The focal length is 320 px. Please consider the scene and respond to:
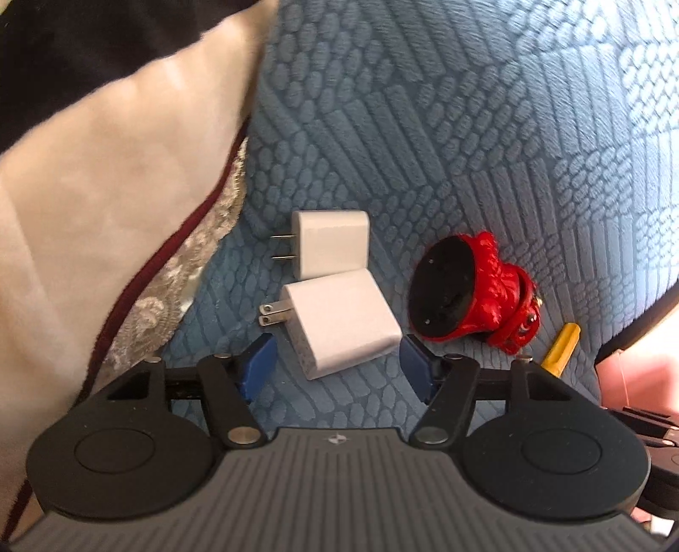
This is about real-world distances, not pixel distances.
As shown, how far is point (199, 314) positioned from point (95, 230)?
0.301ft

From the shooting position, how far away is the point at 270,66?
116 mm

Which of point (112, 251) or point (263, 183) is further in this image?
point (263, 183)

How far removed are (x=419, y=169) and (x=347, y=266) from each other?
0.212 ft

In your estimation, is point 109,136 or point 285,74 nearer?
point 109,136

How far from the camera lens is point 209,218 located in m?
0.144

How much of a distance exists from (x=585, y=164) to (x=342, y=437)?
0.176 meters

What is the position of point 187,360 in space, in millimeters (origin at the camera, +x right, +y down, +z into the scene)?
(-73, 46, 137)

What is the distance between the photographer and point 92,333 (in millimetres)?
73

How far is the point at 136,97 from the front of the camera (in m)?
0.066

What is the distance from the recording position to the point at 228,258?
0.171 metres

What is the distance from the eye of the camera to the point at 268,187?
0.161m

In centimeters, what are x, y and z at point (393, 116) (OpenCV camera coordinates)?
(2.6, -7.1, 13.7)

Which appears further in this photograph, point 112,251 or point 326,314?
point 326,314

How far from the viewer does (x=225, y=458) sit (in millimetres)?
52

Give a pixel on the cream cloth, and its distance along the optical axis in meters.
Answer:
[106,170], 0.065 meters

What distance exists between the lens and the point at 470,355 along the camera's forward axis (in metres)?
0.188

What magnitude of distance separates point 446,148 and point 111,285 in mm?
156
